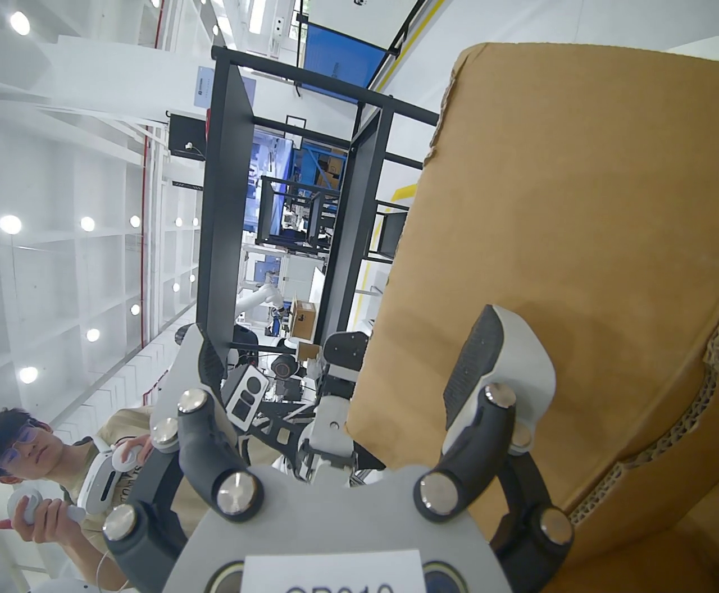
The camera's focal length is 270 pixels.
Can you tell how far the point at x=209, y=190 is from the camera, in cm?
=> About 54.7 cm
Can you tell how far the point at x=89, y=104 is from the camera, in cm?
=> About 252.5 cm
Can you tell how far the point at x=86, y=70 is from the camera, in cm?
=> About 243.6 cm
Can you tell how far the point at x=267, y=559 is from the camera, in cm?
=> About 5.4 cm
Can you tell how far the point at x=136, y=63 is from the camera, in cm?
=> About 251.8 cm
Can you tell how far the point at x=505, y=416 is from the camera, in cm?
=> About 6.7 cm
